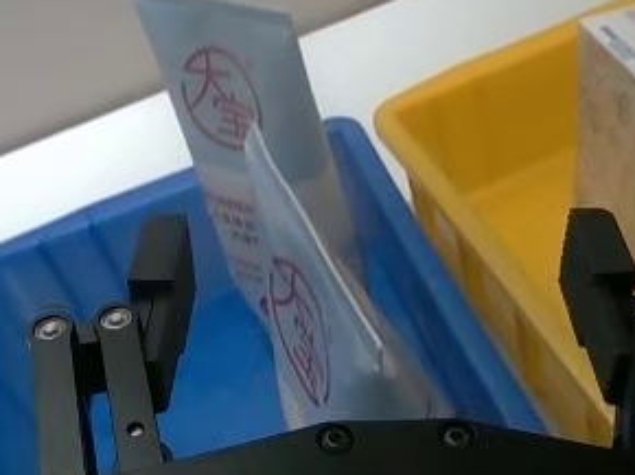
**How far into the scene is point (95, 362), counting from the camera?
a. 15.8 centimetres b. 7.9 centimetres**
a

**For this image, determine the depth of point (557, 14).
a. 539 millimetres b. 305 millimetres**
a

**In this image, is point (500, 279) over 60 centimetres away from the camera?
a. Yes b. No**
b

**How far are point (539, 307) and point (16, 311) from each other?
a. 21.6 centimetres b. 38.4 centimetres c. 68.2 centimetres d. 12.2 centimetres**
a

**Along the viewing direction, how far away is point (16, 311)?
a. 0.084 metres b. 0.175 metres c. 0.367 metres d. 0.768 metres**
c

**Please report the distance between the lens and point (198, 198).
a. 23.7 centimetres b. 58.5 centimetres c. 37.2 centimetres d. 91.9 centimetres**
c

